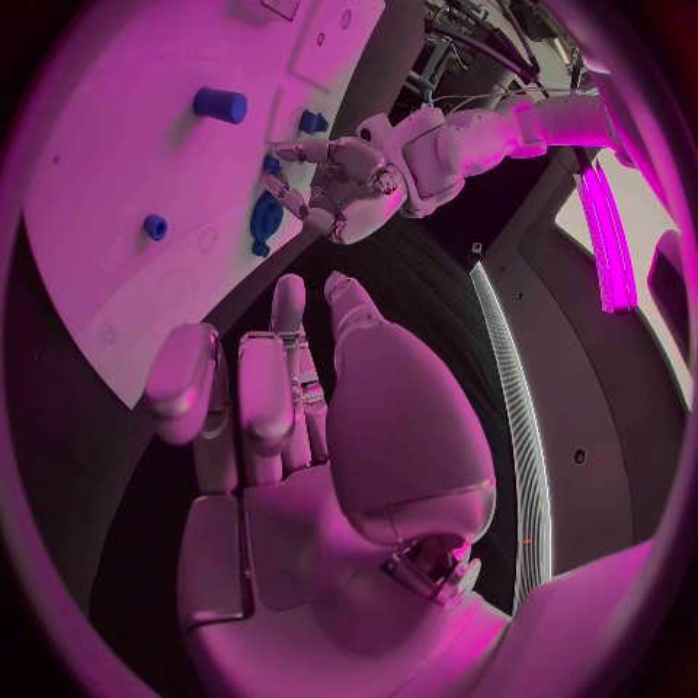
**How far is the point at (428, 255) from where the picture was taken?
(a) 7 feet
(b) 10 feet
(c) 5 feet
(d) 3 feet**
a

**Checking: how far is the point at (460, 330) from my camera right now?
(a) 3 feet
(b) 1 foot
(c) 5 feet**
c

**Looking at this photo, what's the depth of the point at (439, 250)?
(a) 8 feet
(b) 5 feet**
a

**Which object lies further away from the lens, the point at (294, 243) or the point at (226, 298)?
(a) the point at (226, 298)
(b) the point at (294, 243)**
b

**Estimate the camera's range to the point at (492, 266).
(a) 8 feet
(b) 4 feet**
a

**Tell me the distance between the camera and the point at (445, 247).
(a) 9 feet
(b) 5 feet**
a

